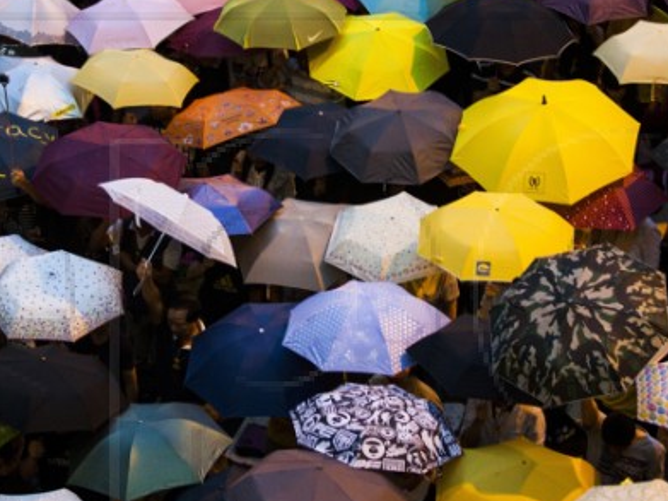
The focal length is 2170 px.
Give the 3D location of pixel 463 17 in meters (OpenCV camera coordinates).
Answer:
(0.86, -1.54, 14.41)

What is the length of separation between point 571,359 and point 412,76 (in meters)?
4.24

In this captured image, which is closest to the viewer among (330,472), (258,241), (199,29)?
(330,472)

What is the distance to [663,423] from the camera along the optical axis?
1104cm

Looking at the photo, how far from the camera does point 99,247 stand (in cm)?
1341

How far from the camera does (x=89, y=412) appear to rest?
11.8m

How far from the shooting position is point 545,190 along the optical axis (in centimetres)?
1299

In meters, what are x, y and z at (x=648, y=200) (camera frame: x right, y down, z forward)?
(1.91, -0.30, 13.22)

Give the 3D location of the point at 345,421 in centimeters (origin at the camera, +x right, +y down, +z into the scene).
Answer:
(6, 87, 1107)

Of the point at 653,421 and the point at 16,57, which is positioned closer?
the point at 653,421

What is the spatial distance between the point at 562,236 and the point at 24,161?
3538 millimetres

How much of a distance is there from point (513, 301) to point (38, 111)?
15.4ft

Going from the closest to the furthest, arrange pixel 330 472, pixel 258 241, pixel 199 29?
pixel 330 472 < pixel 258 241 < pixel 199 29

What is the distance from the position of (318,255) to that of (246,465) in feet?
5.28

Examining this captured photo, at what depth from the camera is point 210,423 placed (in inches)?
468

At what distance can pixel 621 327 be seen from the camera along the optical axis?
10780 millimetres

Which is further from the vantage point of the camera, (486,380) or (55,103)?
(55,103)

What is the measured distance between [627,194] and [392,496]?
3.18m

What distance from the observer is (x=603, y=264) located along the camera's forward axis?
1103 cm

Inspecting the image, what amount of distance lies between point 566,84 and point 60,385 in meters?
3.87

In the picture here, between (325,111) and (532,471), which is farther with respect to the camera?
(325,111)

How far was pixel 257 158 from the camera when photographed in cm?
1415

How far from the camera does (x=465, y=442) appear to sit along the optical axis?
11.9m
